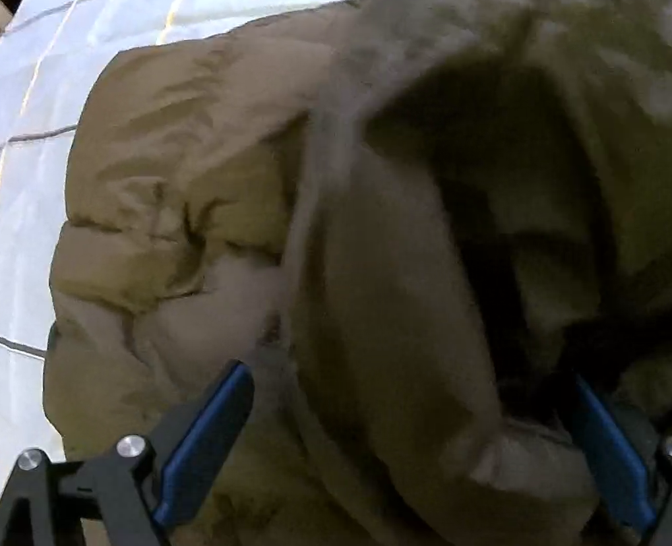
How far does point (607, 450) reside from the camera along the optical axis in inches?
2.71

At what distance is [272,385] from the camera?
0.128 m

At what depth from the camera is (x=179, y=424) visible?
84 millimetres

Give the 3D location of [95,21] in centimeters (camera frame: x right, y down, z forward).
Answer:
(-22.3, -21.1, 25.9)

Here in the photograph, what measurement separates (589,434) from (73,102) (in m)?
0.357

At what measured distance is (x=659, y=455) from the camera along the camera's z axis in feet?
0.186

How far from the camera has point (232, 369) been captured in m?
0.105

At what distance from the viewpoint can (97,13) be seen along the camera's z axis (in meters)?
0.261

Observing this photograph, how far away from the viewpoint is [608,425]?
0.233 feet

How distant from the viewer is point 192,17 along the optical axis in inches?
9.52

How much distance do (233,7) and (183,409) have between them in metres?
0.268

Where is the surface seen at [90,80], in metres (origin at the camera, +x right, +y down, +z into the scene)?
(-0.197, -0.141, 0.246)

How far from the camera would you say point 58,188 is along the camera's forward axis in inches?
9.29

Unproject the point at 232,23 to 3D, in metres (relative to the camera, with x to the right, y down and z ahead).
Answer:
(-0.079, -0.169, 0.236)

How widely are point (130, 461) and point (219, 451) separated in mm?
27
